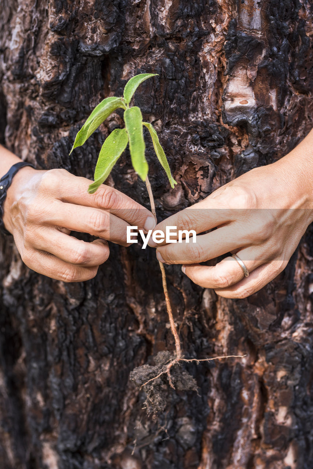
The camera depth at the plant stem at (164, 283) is 37 centimetres.
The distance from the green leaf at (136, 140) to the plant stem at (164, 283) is 13 centimetres.
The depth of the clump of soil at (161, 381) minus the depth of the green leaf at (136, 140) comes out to 10 centimetres.
